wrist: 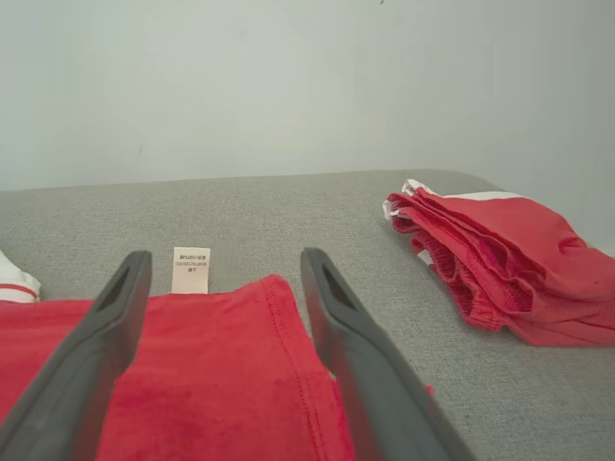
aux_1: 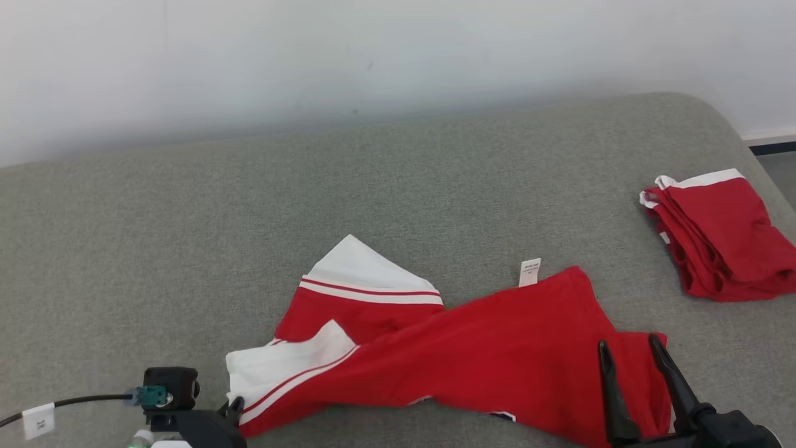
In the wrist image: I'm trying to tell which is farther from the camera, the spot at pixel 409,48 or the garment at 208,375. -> the spot at pixel 409,48
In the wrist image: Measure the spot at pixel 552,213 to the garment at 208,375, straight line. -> about 32 centimeters
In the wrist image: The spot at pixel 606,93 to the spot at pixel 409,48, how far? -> about 37 centimeters
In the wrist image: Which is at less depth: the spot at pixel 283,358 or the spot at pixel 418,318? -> the spot at pixel 283,358
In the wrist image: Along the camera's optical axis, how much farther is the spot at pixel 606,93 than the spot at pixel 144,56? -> about 19 centimeters
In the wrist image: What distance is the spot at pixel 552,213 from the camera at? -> about 36 centimeters
